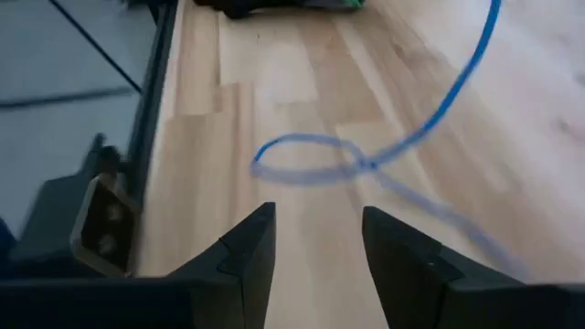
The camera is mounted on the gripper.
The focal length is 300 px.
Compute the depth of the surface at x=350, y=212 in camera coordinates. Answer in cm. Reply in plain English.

The surface at x=350, y=212 has a depth from the camera of 18.5 cm.

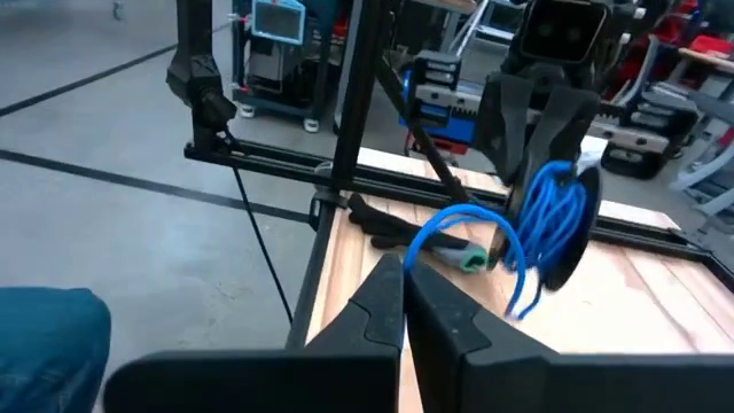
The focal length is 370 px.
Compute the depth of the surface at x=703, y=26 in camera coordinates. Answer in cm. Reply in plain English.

The surface at x=703, y=26 has a depth from the camera of 348.1 cm.

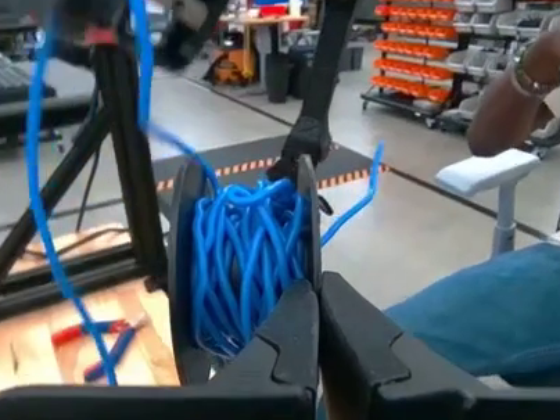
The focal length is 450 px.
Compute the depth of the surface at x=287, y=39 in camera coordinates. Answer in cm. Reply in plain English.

The surface at x=287, y=39 has a depth from the camera of 432.3 cm.

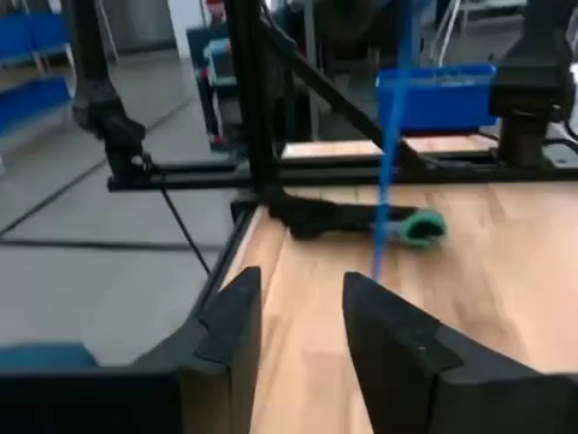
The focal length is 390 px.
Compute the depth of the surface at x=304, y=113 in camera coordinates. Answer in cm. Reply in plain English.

The surface at x=304, y=113 has a depth from the camera of 263.1 cm.

